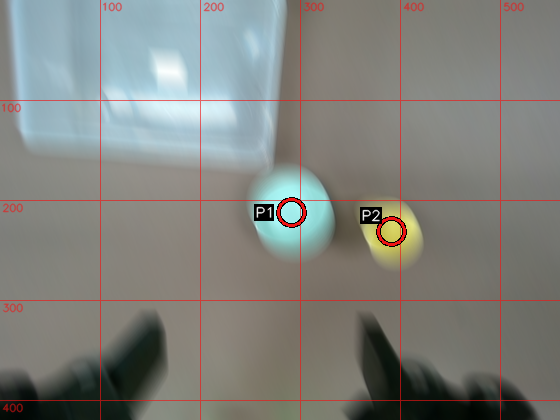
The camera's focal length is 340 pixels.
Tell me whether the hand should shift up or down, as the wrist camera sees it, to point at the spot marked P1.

Go up.

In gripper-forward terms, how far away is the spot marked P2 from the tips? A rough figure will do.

About 380 mm along the axis.

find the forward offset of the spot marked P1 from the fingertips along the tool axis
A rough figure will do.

393 mm or so.

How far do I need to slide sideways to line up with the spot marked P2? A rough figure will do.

My estimate is 184 mm to the right.

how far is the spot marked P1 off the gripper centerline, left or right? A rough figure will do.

Maybe 24 mm to the right.

